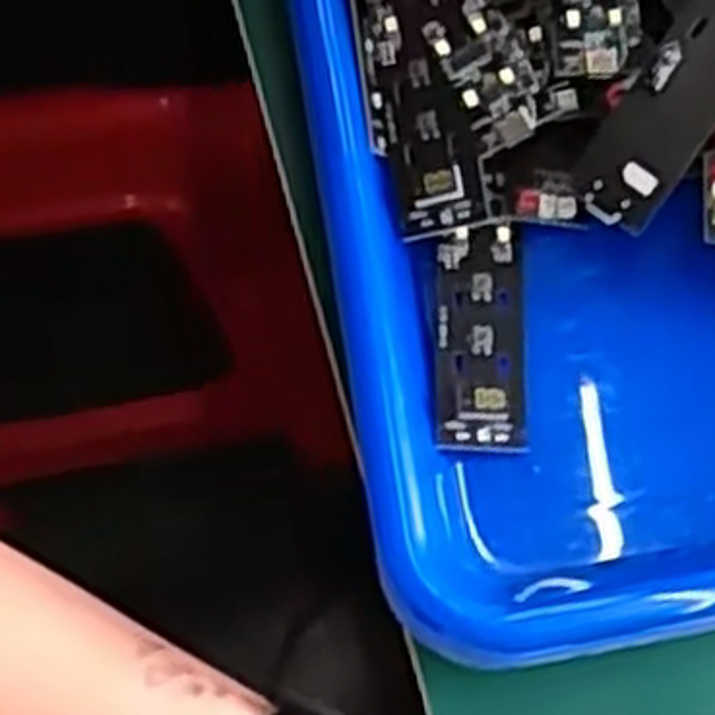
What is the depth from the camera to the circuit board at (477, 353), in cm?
35.8
